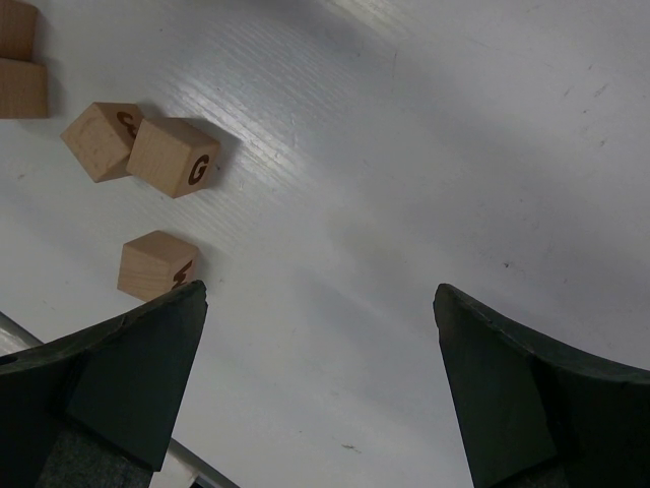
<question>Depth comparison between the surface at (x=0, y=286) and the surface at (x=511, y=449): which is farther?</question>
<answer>surface at (x=0, y=286)</answer>
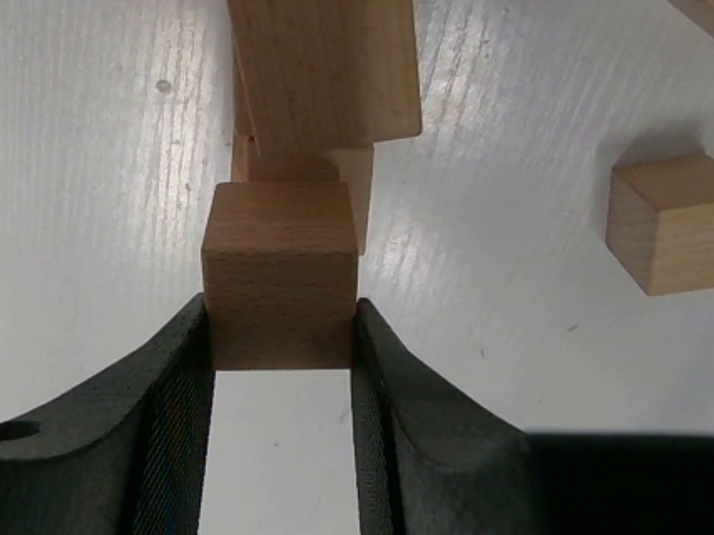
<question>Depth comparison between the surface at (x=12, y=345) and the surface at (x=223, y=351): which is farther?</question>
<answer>surface at (x=12, y=345)</answer>
